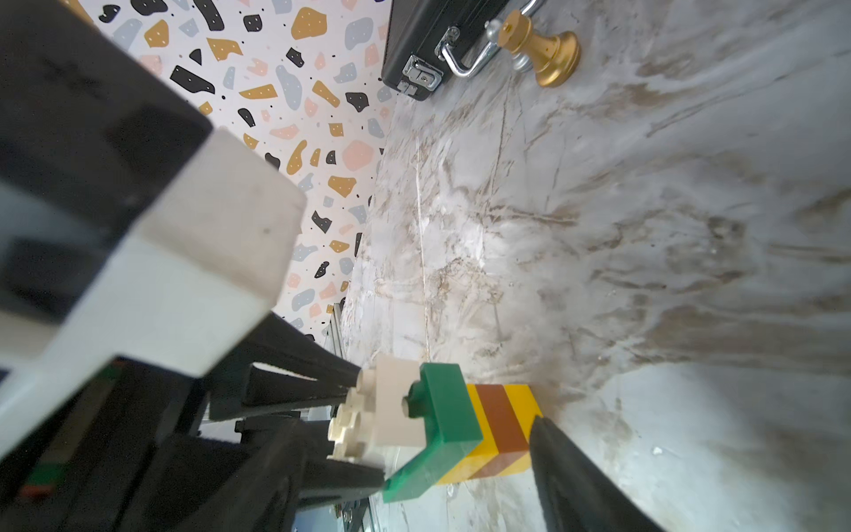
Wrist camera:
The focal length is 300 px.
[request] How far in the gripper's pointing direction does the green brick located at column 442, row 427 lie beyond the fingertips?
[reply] 13 millimeters
